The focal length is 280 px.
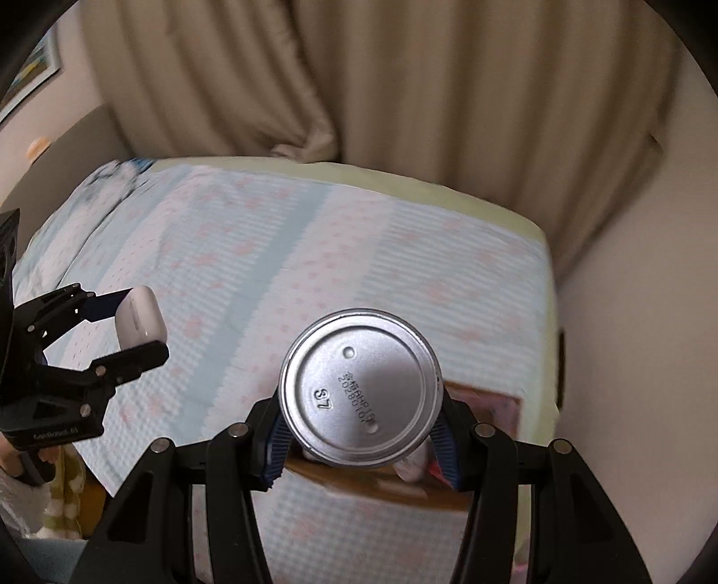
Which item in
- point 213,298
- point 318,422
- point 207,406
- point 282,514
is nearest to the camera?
point 318,422

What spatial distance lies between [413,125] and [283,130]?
40.1 cm

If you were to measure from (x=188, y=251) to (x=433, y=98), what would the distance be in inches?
29.04

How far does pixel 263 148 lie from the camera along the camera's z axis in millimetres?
852

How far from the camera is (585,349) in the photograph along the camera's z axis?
544 mm

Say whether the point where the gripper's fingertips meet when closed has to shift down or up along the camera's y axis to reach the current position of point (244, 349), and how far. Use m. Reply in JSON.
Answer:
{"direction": "down", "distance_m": 0.049}

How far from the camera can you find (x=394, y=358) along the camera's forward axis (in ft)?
0.354

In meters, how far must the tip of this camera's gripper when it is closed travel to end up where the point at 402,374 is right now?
0.031

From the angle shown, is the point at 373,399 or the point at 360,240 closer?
the point at 373,399

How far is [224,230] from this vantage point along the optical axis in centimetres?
62.0

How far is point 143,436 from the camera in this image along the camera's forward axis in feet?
1.209

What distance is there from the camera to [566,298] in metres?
0.705

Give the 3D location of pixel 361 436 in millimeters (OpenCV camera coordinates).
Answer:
(1, 49, 91)

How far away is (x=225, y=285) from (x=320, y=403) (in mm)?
523

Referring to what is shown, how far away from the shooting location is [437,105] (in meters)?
0.552

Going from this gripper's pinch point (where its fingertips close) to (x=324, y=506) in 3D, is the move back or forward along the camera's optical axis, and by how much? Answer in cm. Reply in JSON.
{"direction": "forward", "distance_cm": 20.0}

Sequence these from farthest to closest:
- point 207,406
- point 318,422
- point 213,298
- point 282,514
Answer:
point 213,298, point 207,406, point 282,514, point 318,422

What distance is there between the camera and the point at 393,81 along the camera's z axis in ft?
1.790

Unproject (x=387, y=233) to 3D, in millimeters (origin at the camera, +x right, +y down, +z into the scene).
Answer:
(69, -155, 595)

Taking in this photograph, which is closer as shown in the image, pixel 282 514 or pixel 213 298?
pixel 282 514

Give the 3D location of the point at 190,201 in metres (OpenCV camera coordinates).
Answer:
(-0.512, -0.312, 0.691)

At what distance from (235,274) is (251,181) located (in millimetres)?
344

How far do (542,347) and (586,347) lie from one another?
0.266m

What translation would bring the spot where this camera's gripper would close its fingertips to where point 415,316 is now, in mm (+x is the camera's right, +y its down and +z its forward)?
(105, -11, 362)

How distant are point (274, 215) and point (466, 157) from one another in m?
0.573

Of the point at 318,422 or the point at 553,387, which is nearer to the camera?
the point at 318,422

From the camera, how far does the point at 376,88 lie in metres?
0.568
